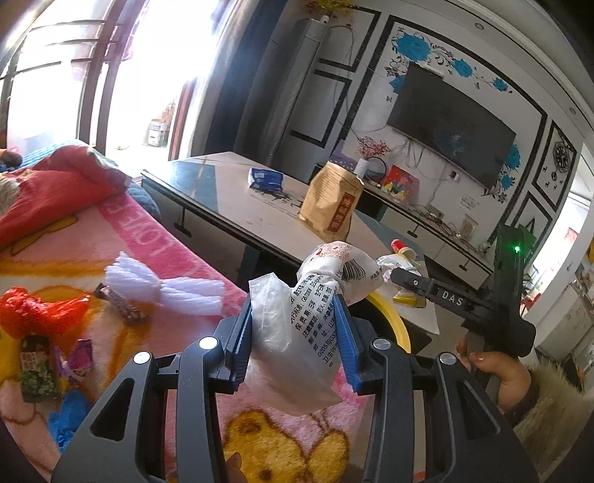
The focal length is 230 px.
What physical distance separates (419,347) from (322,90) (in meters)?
2.333

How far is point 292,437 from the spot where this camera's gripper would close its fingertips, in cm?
15.8

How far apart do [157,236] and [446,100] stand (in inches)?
94.10

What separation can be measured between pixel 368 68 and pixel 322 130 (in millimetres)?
871

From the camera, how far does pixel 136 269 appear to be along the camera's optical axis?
0.218 m

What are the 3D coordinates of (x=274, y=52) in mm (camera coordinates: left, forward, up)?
(195, 1542, 1751)

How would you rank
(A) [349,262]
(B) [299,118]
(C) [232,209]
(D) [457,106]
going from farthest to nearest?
(B) [299,118]
(D) [457,106]
(C) [232,209]
(A) [349,262]

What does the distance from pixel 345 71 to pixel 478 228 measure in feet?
6.944

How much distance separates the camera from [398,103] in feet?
5.538

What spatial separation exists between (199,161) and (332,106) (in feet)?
5.291

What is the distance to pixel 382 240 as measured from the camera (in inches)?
39.65

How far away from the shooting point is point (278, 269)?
0.693 m

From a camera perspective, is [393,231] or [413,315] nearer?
[413,315]

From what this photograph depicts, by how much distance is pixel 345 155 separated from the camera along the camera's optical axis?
212.2 cm

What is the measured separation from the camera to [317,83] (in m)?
1.923

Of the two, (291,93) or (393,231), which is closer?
(393,231)

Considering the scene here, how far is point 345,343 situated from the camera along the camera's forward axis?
8.6 centimetres

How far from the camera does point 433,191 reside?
6.319 ft

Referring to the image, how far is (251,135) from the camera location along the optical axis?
6.632 feet

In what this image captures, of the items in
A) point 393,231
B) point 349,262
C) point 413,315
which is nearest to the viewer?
point 349,262

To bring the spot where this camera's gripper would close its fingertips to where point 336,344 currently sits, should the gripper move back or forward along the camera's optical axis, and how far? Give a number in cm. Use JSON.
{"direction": "back", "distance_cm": 2.5}

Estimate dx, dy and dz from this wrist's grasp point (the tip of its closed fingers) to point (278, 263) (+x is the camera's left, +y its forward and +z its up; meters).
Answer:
(0.053, 0.555, -0.025)

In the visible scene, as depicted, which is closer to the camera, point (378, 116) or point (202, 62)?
point (202, 62)

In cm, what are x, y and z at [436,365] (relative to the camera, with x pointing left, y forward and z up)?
(-5.0, 6.2, -4.3)

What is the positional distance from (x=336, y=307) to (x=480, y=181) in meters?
2.424

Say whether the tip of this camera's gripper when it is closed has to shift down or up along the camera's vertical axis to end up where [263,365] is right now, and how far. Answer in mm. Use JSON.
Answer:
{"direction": "down", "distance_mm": 21}

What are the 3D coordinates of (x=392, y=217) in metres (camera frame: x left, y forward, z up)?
(-0.826, 1.831, 0.228)
